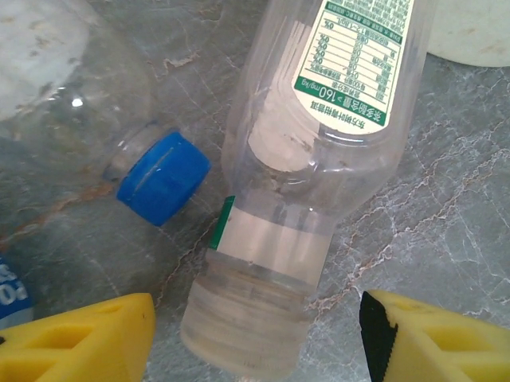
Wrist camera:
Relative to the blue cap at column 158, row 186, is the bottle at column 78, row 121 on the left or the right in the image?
left
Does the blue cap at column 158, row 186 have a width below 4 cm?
Yes.
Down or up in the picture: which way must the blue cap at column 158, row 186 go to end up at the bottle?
up
